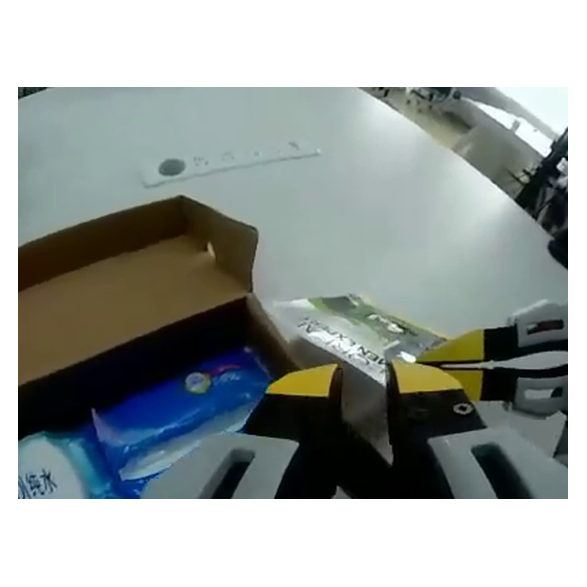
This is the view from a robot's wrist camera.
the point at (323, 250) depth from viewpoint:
0.328 meters
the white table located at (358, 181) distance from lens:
0.425 meters
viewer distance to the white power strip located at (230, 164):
0.384 meters
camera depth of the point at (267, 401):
0.090 meters
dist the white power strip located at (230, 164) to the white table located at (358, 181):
0.203 meters
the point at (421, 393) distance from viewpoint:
0.081 meters
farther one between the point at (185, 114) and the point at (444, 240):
the point at (185, 114)
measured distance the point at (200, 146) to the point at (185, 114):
0.130 meters
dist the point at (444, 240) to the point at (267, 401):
0.392 meters
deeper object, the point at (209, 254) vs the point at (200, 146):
the point at (200, 146)
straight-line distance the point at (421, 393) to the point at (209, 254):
0.190 meters
